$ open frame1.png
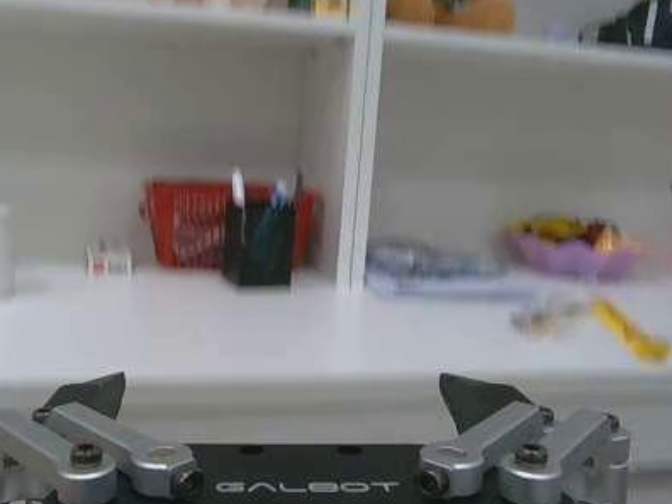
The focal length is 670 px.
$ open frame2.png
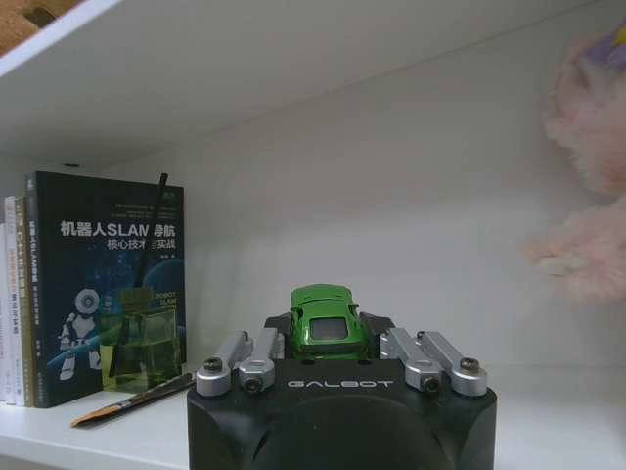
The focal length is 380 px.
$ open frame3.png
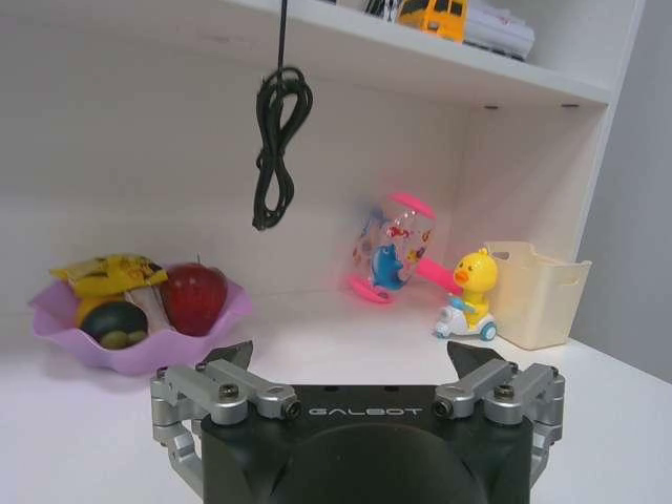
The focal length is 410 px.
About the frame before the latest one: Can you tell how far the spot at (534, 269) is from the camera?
Depth: 359 mm.
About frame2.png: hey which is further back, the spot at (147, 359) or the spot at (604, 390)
The spot at (147, 359) is further.
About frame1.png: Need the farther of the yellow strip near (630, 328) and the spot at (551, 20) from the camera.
The farther one is the spot at (551, 20).
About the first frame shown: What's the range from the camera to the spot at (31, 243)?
The depth is 982 mm.
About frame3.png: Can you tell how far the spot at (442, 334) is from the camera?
The depth is 556 mm.
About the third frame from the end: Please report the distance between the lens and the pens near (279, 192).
845 mm from the camera.
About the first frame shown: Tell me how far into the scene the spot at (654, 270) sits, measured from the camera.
1274 mm or so.
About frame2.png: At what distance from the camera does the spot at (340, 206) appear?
452 mm or so.
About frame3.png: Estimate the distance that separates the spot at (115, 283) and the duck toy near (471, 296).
Around 436 mm, point to point.
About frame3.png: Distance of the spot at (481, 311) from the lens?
561 mm or so.
